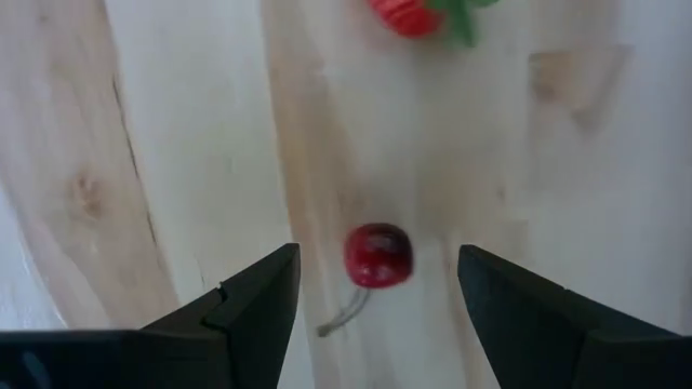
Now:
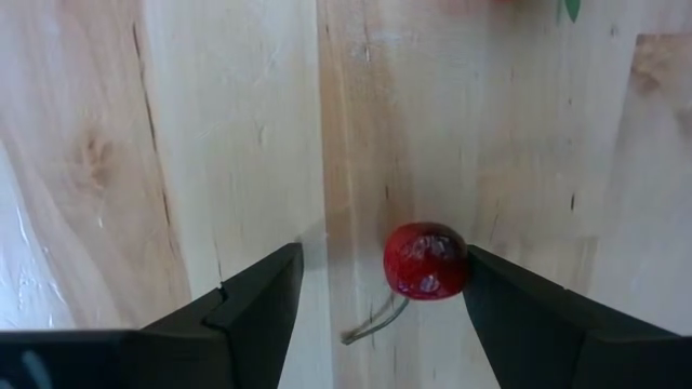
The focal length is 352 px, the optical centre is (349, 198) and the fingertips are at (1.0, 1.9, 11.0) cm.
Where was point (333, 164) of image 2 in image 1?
[294, 183]
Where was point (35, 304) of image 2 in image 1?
[38, 327]
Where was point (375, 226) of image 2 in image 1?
[334, 230]
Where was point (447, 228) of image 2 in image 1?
[394, 226]
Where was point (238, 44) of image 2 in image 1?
[203, 90]
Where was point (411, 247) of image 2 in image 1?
[365, 245]
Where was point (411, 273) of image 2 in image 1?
[368, 267]
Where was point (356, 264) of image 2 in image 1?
[322, 265]
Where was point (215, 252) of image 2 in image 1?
[198, 268]
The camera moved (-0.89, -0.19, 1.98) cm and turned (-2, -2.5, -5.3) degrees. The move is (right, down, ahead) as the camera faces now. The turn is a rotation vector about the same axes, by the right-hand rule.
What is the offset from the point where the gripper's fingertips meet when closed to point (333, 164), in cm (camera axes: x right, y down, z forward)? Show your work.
Match in image 1: (294, 183)
Lens distortion: small
With the camera's turn undone = (294, 183) rotated by (2, 2.5, 5.3) degrees = (312, 167)
Shift in x = 312 - 333 = -21 px
Pixels from centre = 312 - 349 = -37 px
Depth = (focal length * move right - pixels from centre * move ahead) / shift = (352 * (-0.89) - (-37) * 1.98) / (-21) = (-313.28 - (-73.26)) / (-21) = -240.02 / (-21) = 11.4 cm
Right of the camera = (x - centre x) * depth / focal length = (333 - 349) * 11.4 / 352 = -0.5 cm
Down from the camera = (y - centre y) * depth / focal length = (164 - 198) * 11.4 / 352 = -1.1 cm
From the fingertips = (right, down, depth) - fingertips = (-0.5, -1.1, 11.4) - (1.0, 1.9, 11.0) = (-1.5, -3.0, 0.4) cm
Is that point where the fingertips would close? no
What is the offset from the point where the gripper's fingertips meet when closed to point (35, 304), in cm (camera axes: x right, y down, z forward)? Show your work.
Match in image 1: (38, 327)
Lens distortion: small
With the camera's turn undone = (38, 327) rotated by (2, 2.5, 5.3) degrees = (58, 282)
Shift in x = 58 - 35 = 23 px
Pixels from centre = 58 - 349 = -291 px
Depth = (focal length * move right - pixels from centre * move ahead) / shift = (352 * (-0.89) - (-291) * 1.98) / 23 = (-313.28 - (-576.18)) / 23 = 262.9 / 23 = 11.4 cm
Right of the camera = (x - centre x) * depth / focal length = (35 - 349) * 11.4 / 352 = -10.2 cm
Down from the camera = (y - centre y) * depth / focal length = (304 - 198) * 11.4 / 352 = 3.4 cm
From the fingertips = (right, down, depth) - fingertips = (-10.2, 3.4, 11.4) - (1.0, 1.9, 11.0) = (-11.2, 1.5, 0.4) cm
Is that point where the fingertips would close? no
